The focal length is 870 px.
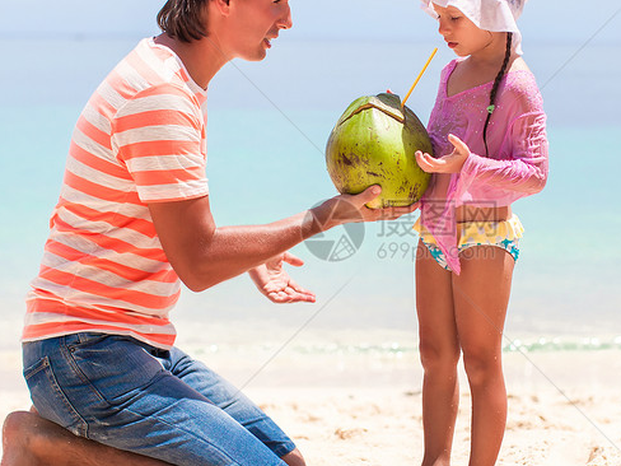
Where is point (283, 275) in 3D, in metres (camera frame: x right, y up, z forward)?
(-0.10, -0.16, 3.30)

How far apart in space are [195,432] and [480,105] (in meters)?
1.40

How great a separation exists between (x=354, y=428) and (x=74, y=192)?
176cm

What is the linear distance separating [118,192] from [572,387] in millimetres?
2964

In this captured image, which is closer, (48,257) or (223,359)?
(48,257)

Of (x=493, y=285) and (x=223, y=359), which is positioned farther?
(x=223, y=359)

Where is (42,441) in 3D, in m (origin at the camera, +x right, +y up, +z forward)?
(-0.84, -0.65, 2.84)

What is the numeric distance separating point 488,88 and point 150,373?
4.70 feet

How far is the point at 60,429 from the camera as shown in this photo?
286 cm

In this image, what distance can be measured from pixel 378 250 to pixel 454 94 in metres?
4.75

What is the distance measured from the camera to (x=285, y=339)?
19.0ft

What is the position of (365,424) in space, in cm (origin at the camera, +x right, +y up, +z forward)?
(26, -89, 402)

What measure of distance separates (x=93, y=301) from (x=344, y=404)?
6.28ft

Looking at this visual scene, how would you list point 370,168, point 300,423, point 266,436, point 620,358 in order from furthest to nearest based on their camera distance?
point 620,358 → point 300,423 → point 266,436 → point 370,168

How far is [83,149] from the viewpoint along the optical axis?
2781 millimetres

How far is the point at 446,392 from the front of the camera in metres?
3.06

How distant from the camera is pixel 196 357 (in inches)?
217

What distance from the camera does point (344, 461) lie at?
3.53 m

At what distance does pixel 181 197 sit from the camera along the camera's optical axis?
8.51ft

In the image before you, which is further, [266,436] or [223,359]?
[223,359]

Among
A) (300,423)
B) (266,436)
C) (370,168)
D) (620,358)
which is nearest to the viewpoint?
(370,168)

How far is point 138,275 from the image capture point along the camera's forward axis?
2827 millimetres

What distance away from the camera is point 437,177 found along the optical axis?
2.94m
